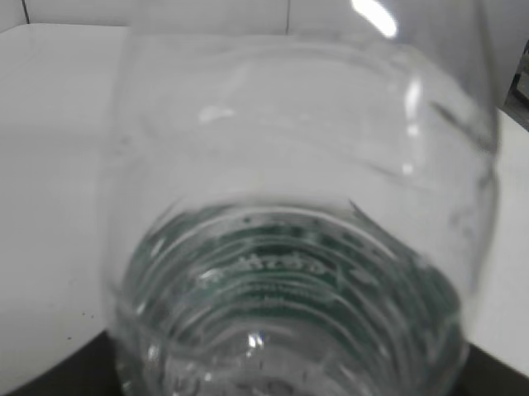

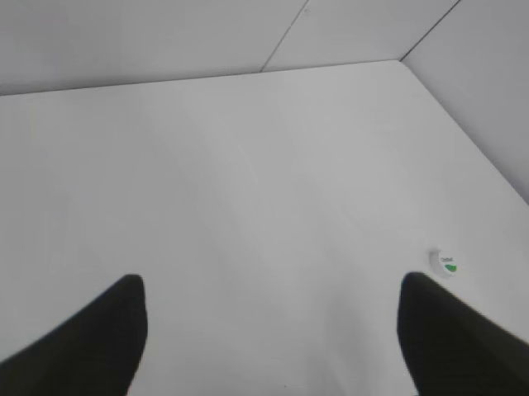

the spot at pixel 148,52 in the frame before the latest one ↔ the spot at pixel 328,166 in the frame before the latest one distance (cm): 31.8
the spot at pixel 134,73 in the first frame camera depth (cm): 43.9
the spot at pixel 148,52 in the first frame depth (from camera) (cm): 49.8
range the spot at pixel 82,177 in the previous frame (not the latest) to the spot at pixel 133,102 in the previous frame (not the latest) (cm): 12.5
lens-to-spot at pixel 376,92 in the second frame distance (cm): 67.6
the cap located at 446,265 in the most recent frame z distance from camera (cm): 47.4
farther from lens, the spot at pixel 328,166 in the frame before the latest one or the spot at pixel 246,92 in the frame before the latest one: spot at pixel 246,92 in the frame before the latest one
